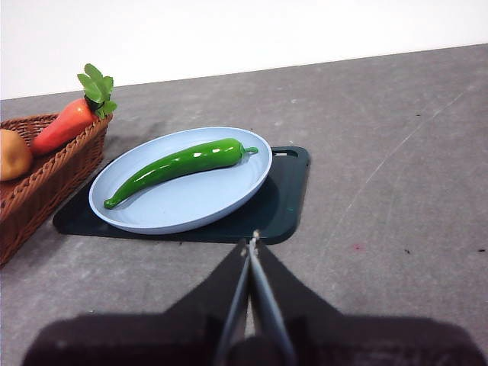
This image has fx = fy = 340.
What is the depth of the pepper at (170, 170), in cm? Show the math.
Real span ≈ 14.4 cm
Endpoints: (117, 189), (242, 145)
Span in the image = √((242 − 117)² + (189 − 145)²) = 133 px
Depth = focal length × real span ÷ span in the image = 340 × 14.4 ÷ 133 = 36.8 cm
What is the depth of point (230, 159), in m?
0.394
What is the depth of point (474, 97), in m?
0.456
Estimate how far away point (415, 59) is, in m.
0.612
